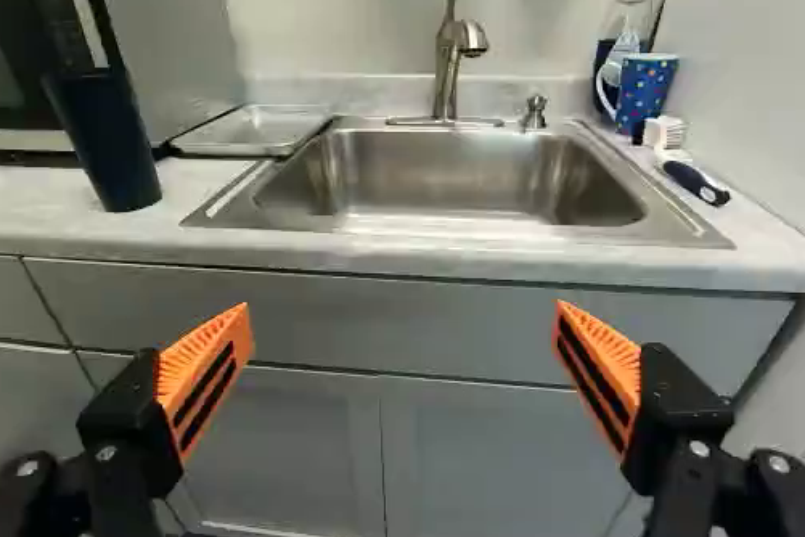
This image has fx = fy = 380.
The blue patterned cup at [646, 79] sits 64 cm from the camera.
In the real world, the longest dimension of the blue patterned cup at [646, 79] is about 11 cm.
